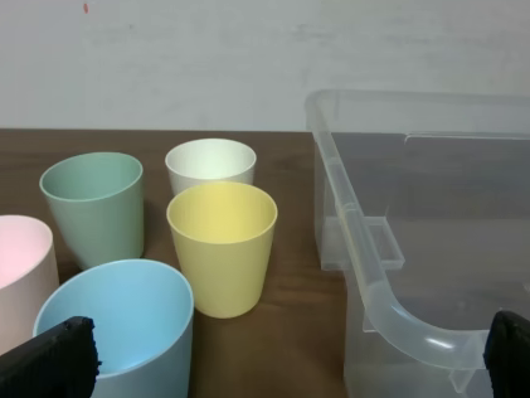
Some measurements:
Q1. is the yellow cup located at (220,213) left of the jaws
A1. Yes

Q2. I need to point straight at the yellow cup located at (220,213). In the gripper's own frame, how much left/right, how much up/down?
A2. Left by 0.050 metres, then down by 0.088 metres

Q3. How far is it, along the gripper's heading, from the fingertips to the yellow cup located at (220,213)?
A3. 0.216 metres

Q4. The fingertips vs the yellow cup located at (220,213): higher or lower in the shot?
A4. Lower

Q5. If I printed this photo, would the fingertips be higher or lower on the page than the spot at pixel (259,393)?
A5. Higher

